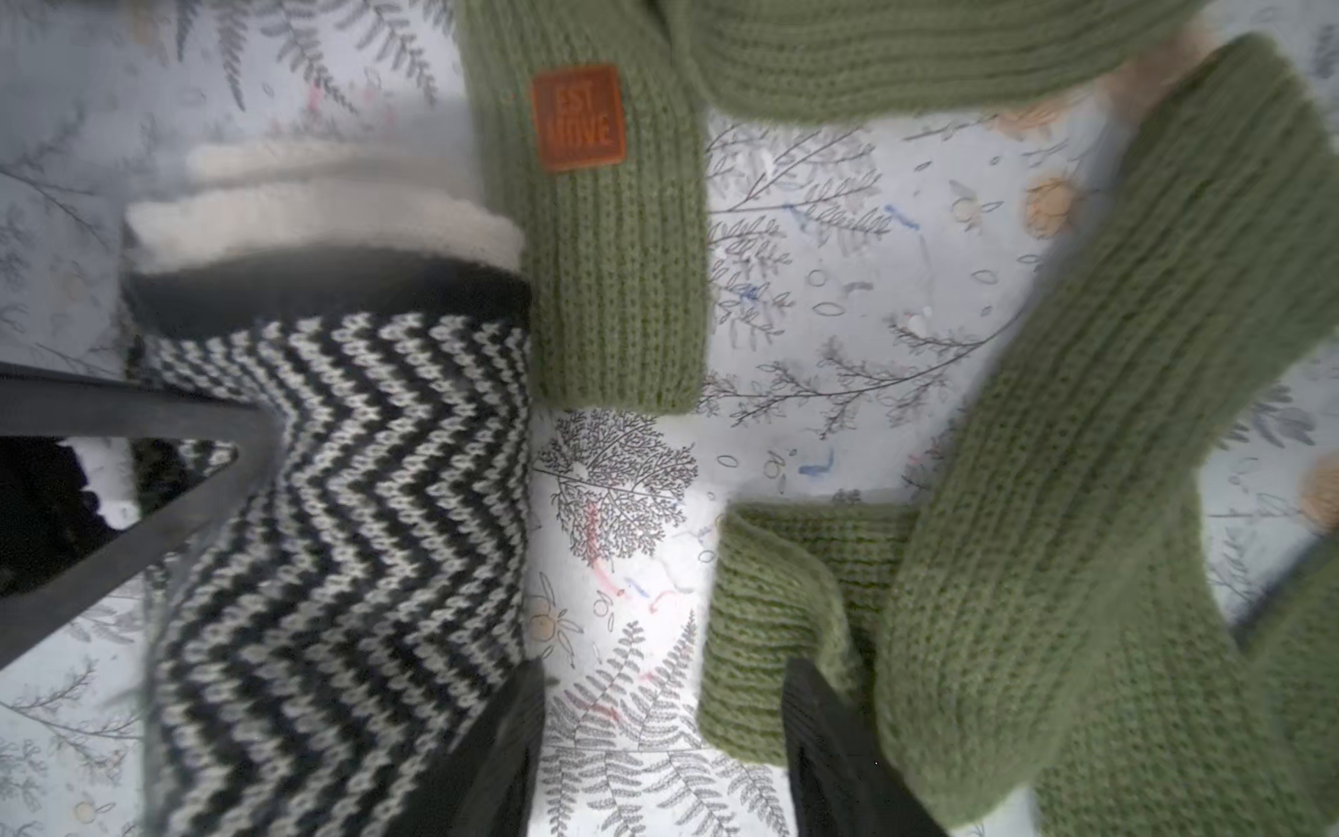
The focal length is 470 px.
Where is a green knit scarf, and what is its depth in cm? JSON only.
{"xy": [959, 612], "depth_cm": 14.9}
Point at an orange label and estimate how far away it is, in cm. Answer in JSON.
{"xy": [574, 97], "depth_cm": 16.5}
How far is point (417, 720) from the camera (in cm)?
12.0
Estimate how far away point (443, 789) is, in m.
0.063
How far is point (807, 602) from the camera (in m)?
0.157
